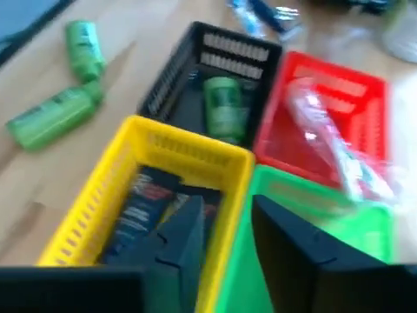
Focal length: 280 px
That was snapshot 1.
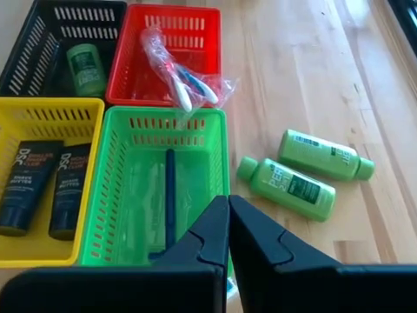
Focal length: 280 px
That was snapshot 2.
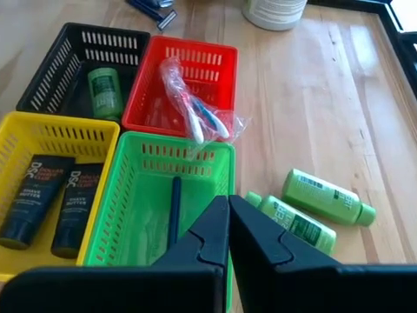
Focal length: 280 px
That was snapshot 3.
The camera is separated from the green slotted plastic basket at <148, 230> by 284 millimeters.
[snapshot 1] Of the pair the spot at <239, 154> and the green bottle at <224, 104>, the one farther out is the green bottle at <224, 104>.
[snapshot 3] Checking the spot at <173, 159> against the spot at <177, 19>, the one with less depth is the spot at <173, 159>.
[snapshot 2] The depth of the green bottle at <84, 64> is 329 millimeters.
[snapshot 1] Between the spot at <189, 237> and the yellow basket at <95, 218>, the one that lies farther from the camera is the yellow basket at <95, 218>.
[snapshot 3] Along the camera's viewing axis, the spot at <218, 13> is 505 millimeters out.
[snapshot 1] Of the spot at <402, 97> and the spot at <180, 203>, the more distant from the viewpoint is the spot at <402, 97>.
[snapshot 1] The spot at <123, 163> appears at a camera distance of 247 millimeters.
